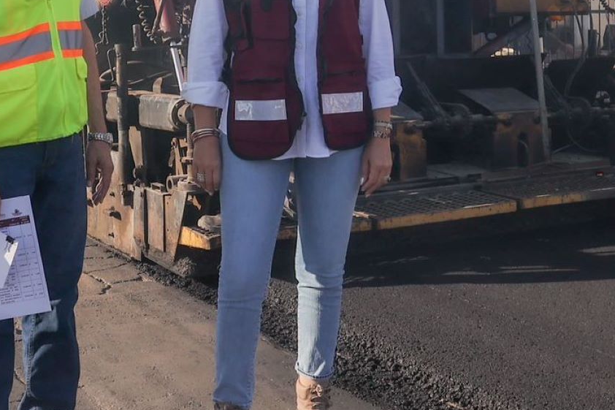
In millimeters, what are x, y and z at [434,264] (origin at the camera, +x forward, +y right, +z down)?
(5843, 631, 293)

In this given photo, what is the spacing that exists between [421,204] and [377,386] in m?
1.75

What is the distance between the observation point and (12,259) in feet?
9.51

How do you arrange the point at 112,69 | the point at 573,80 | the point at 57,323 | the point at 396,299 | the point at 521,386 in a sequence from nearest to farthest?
the point at 57,323 → the point at 521,386 → the point at 396,299 → the point at 112,69 → the point at 573,80

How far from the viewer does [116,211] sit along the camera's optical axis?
599 cm

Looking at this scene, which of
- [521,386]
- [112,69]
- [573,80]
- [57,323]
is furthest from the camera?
[573,80]

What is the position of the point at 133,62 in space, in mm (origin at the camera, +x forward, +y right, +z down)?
(6384, -997, -815)

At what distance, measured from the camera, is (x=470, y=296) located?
529 centimetres

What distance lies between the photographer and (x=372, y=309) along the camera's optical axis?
16.7 feet

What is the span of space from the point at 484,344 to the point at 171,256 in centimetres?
159

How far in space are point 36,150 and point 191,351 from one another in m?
1.73

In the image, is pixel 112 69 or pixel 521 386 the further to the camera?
pixel 112 69

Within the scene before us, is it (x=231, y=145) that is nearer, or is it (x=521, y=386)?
(x=231, y=145)

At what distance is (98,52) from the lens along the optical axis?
671cm

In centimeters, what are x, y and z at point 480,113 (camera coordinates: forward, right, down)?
(682, 102, -55)

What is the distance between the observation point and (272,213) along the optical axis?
10.9 ft

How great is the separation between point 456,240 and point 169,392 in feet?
8.53

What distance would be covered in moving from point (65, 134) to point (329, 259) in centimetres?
88

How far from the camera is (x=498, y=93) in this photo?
283 inches

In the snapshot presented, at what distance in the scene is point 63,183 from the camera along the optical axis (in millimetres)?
3067

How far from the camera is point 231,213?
3308 millimetres

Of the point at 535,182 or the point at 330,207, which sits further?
the point at 535,182

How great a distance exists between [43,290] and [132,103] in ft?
10.2
